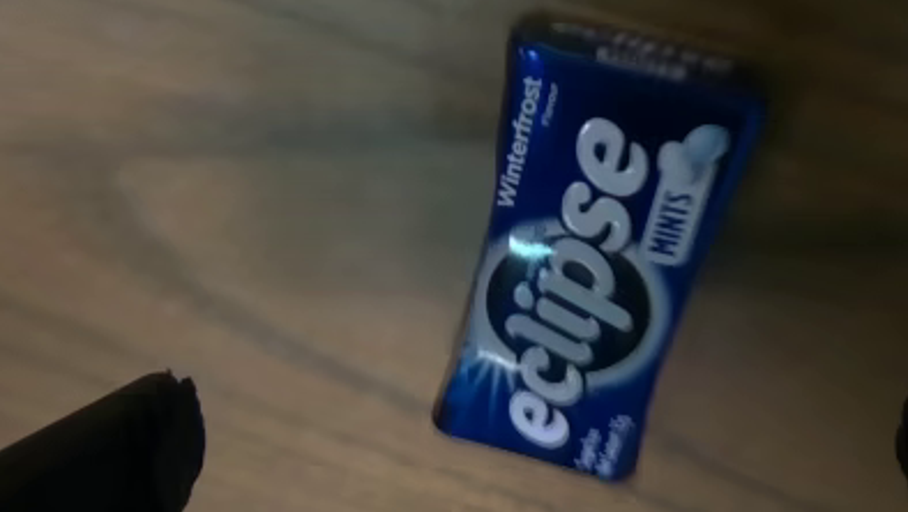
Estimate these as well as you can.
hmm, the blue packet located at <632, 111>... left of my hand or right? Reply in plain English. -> Pretty sure it's right.
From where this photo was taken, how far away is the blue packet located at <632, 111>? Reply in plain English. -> Looks like 4.7in.
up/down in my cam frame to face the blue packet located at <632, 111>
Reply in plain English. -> Up in the wrist-cam view.
